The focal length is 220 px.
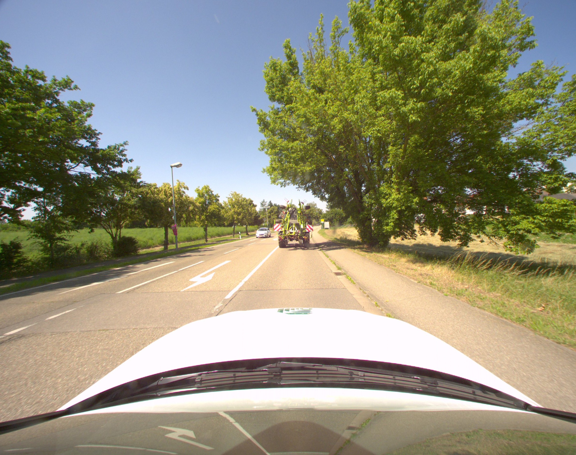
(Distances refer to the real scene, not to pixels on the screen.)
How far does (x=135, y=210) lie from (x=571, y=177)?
90.0 ft

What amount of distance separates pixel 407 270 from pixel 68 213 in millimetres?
22127

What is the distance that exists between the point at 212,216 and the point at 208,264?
78.9ft

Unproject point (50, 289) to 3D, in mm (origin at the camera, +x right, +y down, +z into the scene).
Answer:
(-6580, 1695, 5861)

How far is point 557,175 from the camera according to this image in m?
7.78

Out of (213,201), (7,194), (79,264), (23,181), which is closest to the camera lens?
(23,181)

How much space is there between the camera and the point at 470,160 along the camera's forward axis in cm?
897

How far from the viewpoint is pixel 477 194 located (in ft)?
28.5

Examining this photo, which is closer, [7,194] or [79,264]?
[7,194]

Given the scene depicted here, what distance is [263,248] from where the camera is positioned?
1613 centimetres

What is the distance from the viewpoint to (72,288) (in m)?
5.85

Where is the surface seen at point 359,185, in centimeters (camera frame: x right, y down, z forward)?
(495, -296, 1591)

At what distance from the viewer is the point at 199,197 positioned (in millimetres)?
31965

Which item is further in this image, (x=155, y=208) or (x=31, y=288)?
(x=155, y=208)

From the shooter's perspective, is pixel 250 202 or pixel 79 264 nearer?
pixel 79 264

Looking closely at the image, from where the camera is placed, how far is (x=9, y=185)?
8.93m

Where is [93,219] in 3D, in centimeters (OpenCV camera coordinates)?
(-1476, -51, 1606)

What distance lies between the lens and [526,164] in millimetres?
7548

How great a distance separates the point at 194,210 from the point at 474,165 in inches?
1032

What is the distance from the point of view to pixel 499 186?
909 cm

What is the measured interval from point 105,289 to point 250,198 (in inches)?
1887

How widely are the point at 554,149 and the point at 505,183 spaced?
1.63 metres

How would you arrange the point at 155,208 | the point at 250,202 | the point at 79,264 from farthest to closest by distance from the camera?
the point at 250,202 → the point at 155,208 → the point at 79,264
